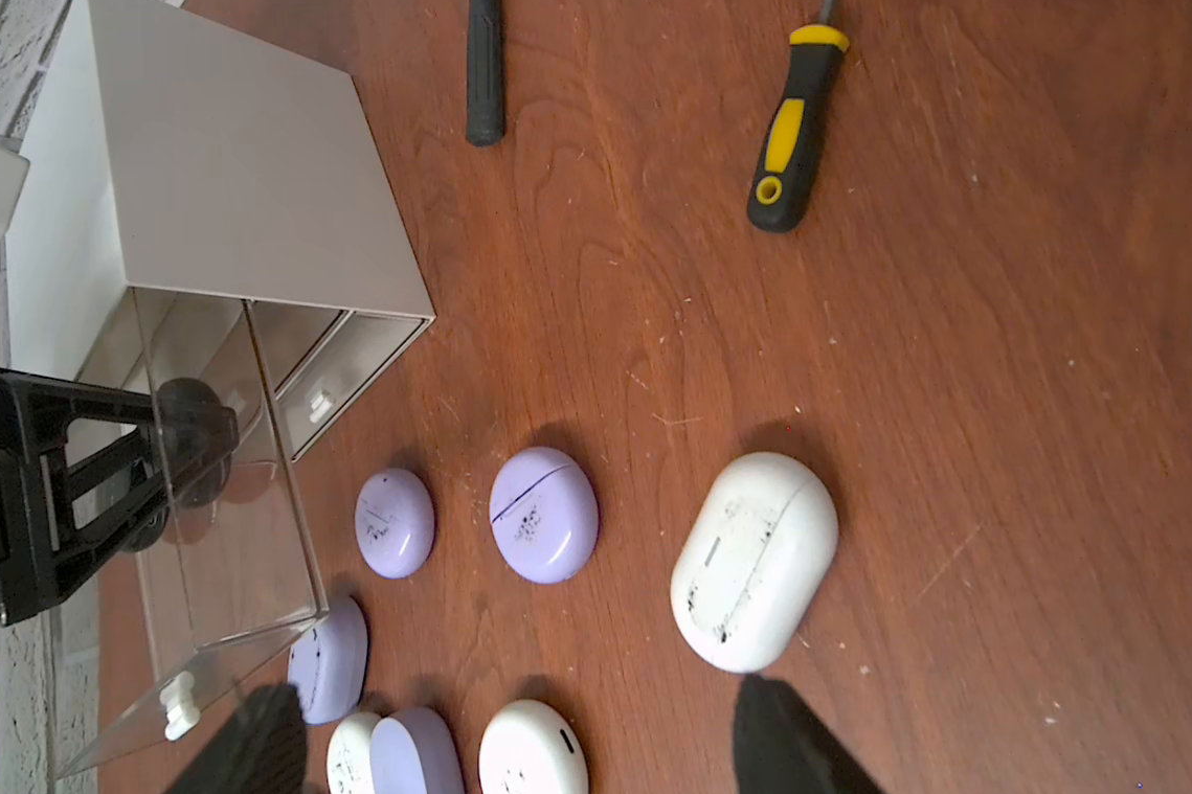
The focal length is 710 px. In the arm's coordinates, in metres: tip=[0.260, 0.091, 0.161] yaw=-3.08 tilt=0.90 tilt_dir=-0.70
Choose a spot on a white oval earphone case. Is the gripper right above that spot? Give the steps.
White oval earphone case: pixel (752, 561)
Spot straight below the gripper: (877, 556)
Offset right in the image ≈ -0.028 m
Offset up in the image ≈ -0.001 m
Image right, in the arm's axes = (cos(yaw), sin(yaw)) = (cos(-3.08), sin(-3.08)) = (-0.998, -0.062)
Image up, in the arm's axes = (-sin(yaw), cos(yaw)) = (0.062, -0.998)
Move = offset right · image right + offset up · image up = -0.028 · (-0.998, -0.062) + (-0.001) · (0.062, -0.998) = (0.028, 0.003) m
Goal = tip + move = (0.260, 0.091) + (0.028, 0.003) = (0.288, 0.094) m
Length of the move = √(0.028² + 0.003²) = 0.028 m
Lined up (within 0.02 m)? 0.028 ≥ 0.02, so no
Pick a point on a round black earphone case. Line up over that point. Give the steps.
Round black earphone case: pixel (200, 405)
Spot straight below the gripper: (877, 556)
Offset right in the image ≈ -0.207 m
Offset up in the image ≈ 0.041 m
Image right, in the arm's axes = (cos(yaw), sin(yaw)) = (cos(-3.08), sin(-3.08)) = (-0.998, -0.062)
Image up, in the arm's axes = (-sin(yaw), cos(yaw)) = (0.062, -0.998)
Move = offset right · image right + offset up · image up = -0.207 · (-0.998, -0.062) + 0.041 · (0.062, -0.998) = (0.209, -0.028) m
Goal = tip + move = (0.260, 0.091) + (0.209, -0.028) = (0.469, 0.063) m
Length of the move = √(0.209² + (-0.028)²) = 0.211 m
Lined up before the move (within 0.02 m)? 0.211 ≥ 0.02, so no
